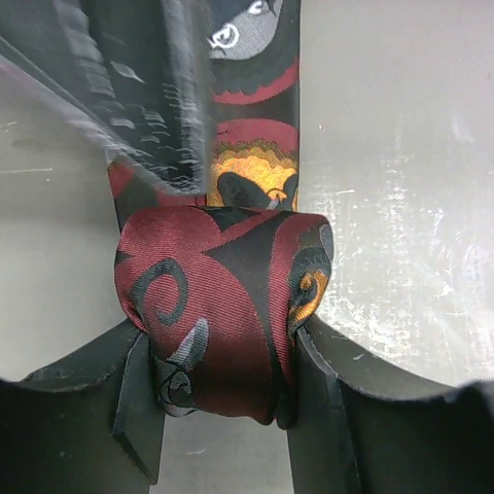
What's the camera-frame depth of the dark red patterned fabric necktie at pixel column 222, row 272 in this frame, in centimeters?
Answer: 9.5cm
